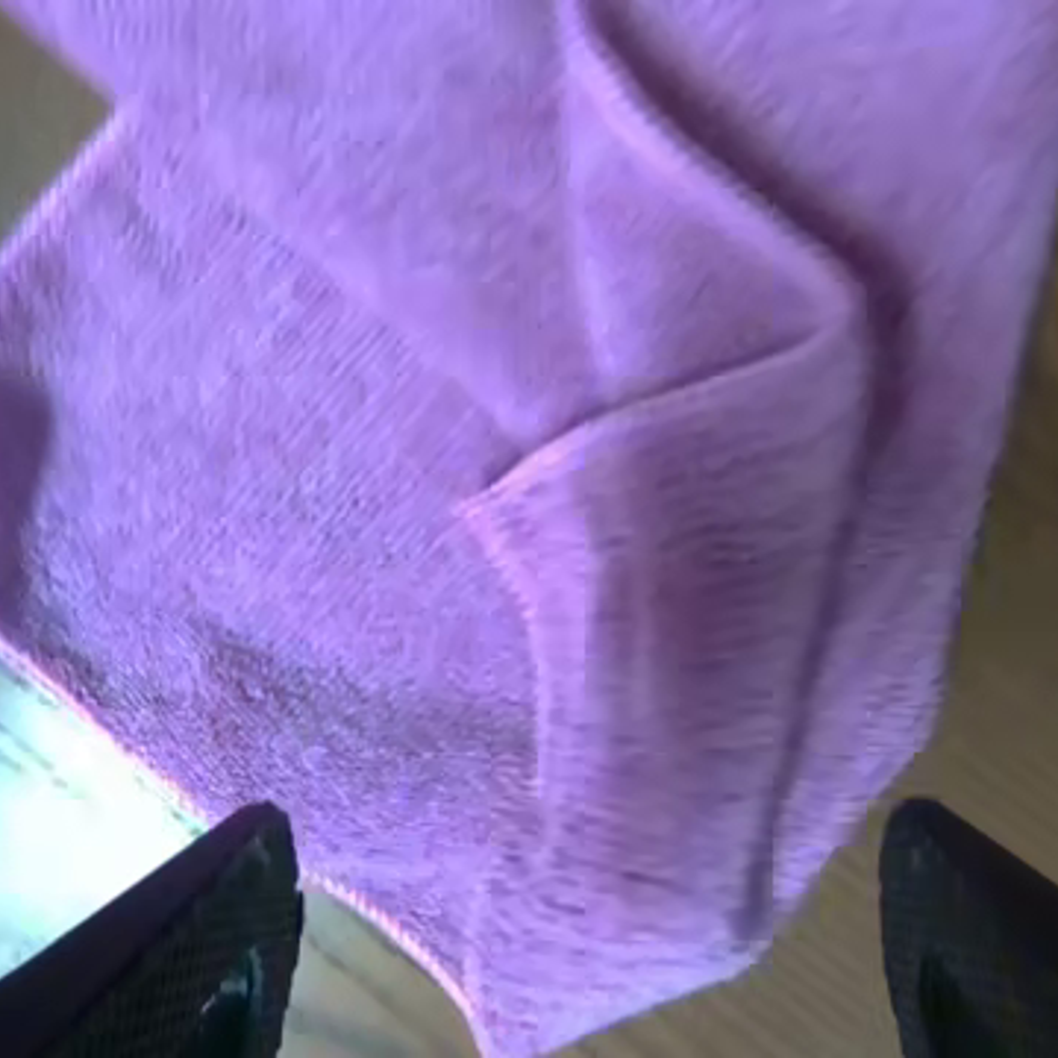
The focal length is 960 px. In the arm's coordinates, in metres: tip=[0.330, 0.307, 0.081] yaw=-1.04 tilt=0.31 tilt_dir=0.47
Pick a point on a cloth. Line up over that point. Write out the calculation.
Cloth: at (430, 456)
Going straight down, the gripper lands at: (570, 655)
Gap right in the picture ≈ -0.026 m
Gap up in the picture ≈ 0.037 m
Picture right, in the arm's axes = (cos(yaw), sin(yaw)) = (cos(-1.04), sin(-1.04)) = (0.506, -0.862)
Picture up, in the arm's axes = (-sin(yaw), cos(yaw)) = (0.862, 0.506)
Move = gap right · picture right + gap up · picture up = -0.026 · (0.506, -0.862) + 0.037 · (0.862, 0.506) = (0.019, 0.041) m
Goal = tip + move = (0.330, 0.307) + (0.019, 0.041) = (0.349, 0.348) m
Distance to move = √(0.019² + 0.041²) = 0.045 m
Already lined up (within 0.02 m)? 0.045 ≥ 0.02, so no
